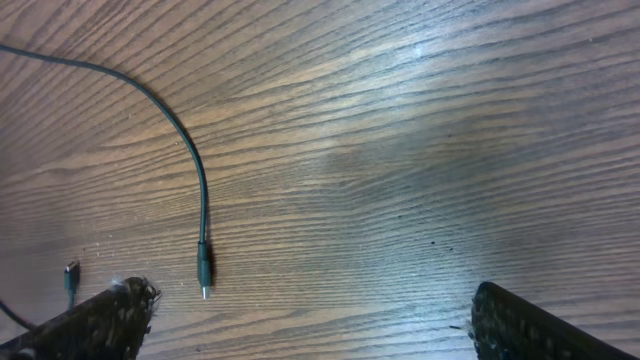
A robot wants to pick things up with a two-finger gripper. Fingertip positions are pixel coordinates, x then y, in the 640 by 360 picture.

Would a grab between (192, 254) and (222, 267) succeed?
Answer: Yes

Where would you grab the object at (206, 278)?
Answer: [[189, 261], [223, 270]]

